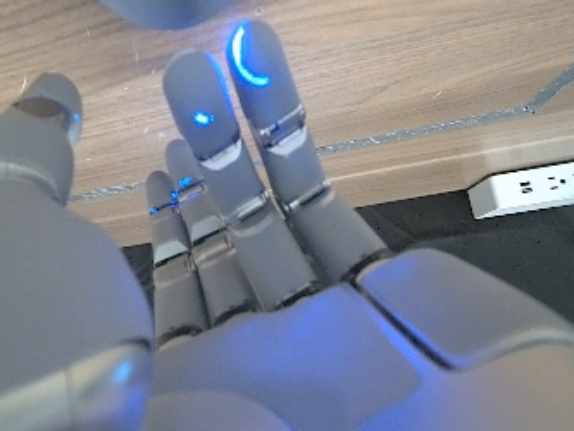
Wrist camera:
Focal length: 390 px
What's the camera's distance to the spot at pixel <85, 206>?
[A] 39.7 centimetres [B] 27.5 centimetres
A
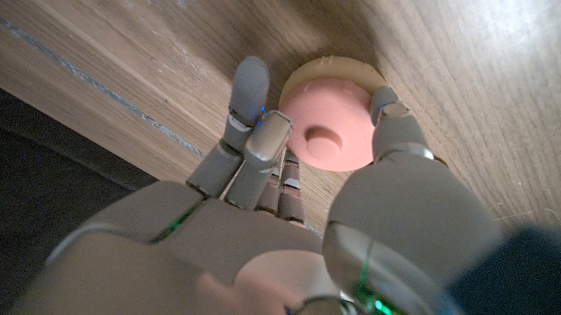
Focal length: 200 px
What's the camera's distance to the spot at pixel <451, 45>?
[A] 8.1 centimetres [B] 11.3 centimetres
B
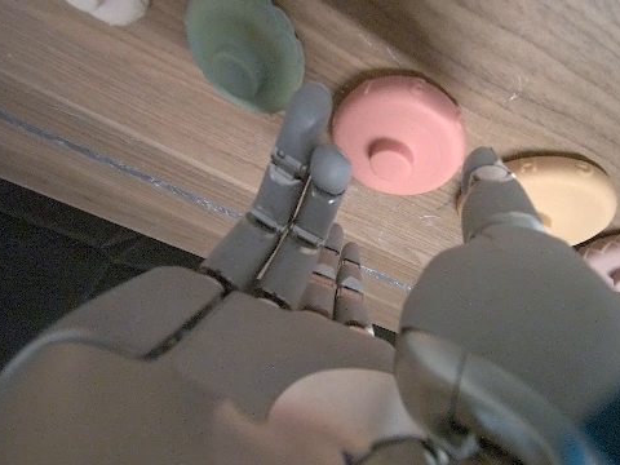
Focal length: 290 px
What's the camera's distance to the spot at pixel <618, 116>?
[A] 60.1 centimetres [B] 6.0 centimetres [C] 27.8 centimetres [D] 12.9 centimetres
D
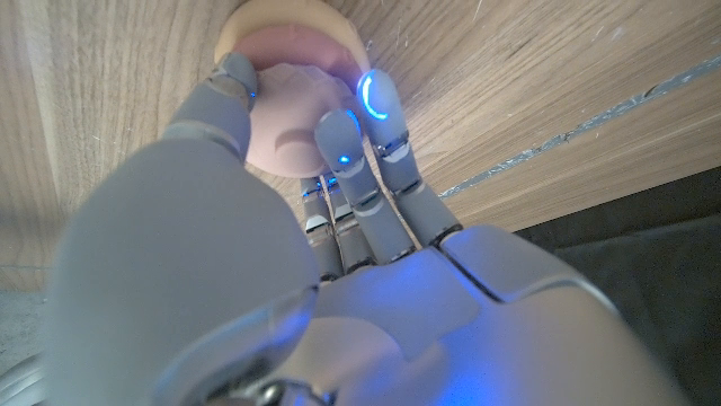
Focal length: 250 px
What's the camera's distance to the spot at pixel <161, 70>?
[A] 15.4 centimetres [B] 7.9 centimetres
A
